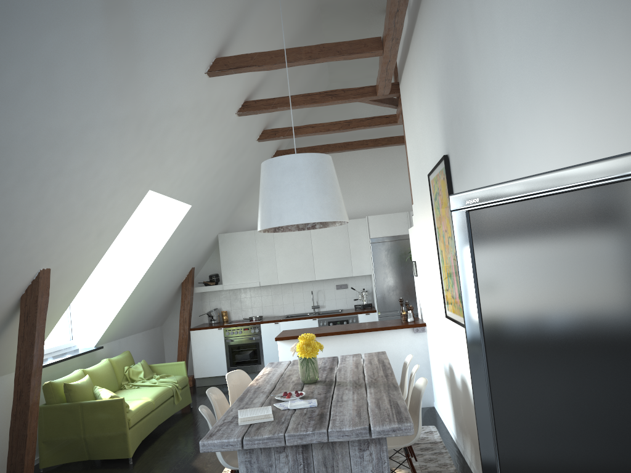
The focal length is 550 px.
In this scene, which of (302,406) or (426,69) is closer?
(302,406)

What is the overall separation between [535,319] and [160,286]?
7440 mm

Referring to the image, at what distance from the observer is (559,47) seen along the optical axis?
174cm

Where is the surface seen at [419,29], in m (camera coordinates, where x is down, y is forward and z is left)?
(-1.64, 4.32, -0.83)

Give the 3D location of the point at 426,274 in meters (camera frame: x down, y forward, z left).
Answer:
(0.39, 5.51, -1.12)

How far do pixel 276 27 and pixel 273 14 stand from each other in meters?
0.28

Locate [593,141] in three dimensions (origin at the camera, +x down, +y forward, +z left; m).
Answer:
(-0.27, 1.58, -0.81)

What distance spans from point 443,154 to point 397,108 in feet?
9.90

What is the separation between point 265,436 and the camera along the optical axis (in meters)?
2.88

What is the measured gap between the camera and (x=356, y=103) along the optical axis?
9290mm

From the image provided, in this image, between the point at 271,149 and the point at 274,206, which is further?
the point at 271,149

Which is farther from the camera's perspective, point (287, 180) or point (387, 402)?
point (287, 180)

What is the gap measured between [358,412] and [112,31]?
9.14 ft

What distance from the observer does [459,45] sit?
3080 millimetres

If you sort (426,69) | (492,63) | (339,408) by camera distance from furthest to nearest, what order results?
(426,69)
(339,408)
(492,63)

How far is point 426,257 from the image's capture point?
17.6 feet

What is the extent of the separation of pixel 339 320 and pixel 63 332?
2133 centimetres

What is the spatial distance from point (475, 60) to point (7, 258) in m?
3.43

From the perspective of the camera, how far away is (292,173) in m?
3.86

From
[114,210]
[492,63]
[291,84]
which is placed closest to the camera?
[492,63]

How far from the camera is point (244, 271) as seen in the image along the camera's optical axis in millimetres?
8800

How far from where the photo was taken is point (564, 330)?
2.55ft

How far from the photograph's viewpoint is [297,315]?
9.11 metres
